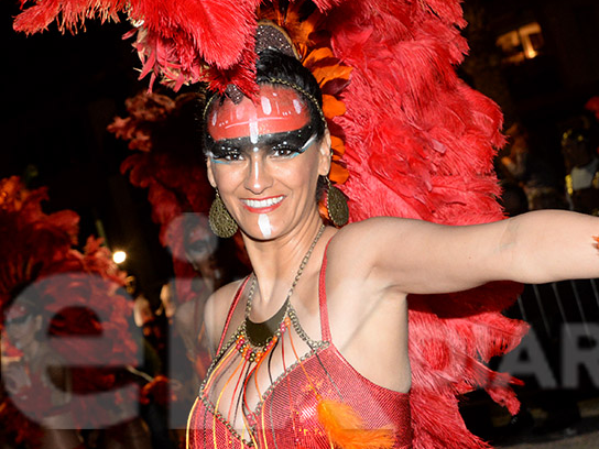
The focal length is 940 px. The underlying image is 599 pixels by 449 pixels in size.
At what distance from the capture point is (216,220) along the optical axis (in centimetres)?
256

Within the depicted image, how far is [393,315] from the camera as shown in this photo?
213 cm

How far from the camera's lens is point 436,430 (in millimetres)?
2591

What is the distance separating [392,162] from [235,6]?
68 centimetres

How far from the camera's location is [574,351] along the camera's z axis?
8.62m

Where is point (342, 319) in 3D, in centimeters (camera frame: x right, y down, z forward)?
(10, 22, 213)

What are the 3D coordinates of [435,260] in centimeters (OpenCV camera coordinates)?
(28, 7, 189)

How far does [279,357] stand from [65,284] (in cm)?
520

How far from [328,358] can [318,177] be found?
559 mm

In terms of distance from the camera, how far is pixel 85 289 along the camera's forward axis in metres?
7.29

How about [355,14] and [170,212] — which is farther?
[170,212]

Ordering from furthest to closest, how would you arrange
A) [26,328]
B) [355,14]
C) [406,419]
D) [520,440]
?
[520,440], [26,328], [355,14], [406,419]

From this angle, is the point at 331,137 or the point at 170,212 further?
the point at 170,212

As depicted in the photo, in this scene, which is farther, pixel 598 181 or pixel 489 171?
pixel 598 181

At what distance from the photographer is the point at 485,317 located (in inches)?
102

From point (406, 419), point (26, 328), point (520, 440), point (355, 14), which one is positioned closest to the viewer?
point (406, 419)

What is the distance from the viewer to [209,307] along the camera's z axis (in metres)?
2.78

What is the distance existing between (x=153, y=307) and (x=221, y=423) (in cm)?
1821

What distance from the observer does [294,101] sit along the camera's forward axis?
7.72ft

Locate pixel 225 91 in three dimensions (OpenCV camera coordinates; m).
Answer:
(-0.19, -0.33, 2.36)

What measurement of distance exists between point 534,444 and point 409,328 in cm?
592

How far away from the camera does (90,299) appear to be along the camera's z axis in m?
7.43

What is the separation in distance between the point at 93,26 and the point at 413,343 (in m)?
21.0
